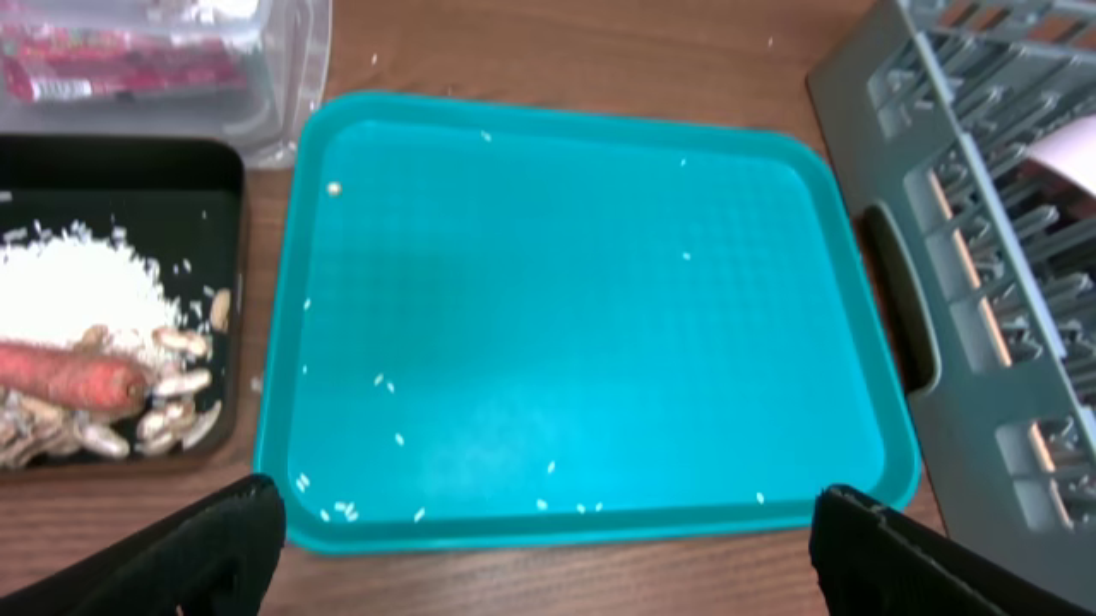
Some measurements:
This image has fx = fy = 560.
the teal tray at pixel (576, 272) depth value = 387 mm
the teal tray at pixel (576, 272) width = 411 mm
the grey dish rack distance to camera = 334 mm
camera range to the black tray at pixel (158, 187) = 343 mm
